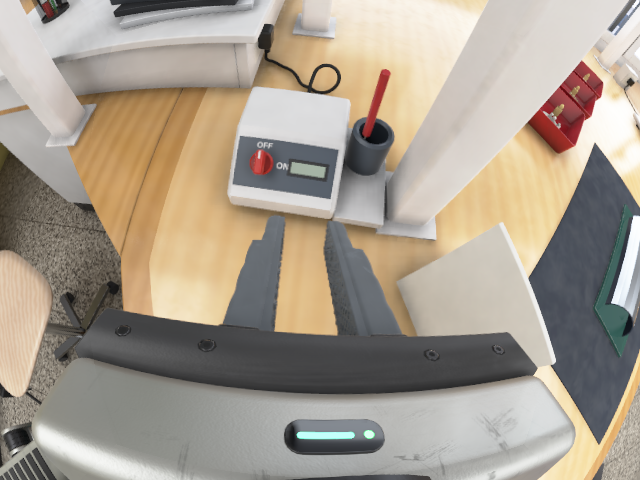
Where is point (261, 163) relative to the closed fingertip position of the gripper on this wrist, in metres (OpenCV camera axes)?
(-0.054, -0.081, 0.114)

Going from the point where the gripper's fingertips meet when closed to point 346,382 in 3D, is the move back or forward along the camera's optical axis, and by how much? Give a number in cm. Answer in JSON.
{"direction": "back", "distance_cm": 14.5}

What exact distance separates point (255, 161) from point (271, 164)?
0.02 meters

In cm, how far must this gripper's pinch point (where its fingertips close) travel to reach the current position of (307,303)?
17.2

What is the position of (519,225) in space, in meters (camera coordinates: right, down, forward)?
(0.336, -0.024, 0.433)

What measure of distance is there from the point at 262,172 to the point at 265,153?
0.02 metres

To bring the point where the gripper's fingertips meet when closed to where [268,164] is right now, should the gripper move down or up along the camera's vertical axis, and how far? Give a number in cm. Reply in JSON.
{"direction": "up", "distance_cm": 8.3}

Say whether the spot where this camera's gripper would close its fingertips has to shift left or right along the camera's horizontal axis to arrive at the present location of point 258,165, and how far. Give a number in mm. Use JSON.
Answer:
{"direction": "left", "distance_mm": 57}

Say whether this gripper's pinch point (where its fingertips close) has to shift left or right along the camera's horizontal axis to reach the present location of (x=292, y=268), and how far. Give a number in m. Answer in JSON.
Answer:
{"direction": "left", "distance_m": 0.024}

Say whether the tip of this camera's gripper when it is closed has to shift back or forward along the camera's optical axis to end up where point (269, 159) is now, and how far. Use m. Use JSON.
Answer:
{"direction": "forward", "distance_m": 0.129}

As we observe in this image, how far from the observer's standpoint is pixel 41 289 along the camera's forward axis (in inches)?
23.72

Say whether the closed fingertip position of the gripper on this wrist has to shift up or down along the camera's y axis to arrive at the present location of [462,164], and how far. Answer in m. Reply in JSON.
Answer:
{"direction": "up", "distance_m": 0.069}

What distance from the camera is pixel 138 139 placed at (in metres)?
0.42

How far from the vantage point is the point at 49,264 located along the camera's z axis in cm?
114.3

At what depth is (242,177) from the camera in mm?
349

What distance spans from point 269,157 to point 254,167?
0.03m

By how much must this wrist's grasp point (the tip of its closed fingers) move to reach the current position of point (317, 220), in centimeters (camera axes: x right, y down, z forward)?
(0.7, -2.2, 19.0)

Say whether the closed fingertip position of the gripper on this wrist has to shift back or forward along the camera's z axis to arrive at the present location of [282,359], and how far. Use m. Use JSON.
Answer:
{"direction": "back", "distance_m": 0.140}

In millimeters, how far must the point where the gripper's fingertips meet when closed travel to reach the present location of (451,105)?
166

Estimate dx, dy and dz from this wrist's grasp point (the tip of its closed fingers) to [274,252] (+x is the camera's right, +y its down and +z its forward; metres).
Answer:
(-0.012, 0.010, -0.060)
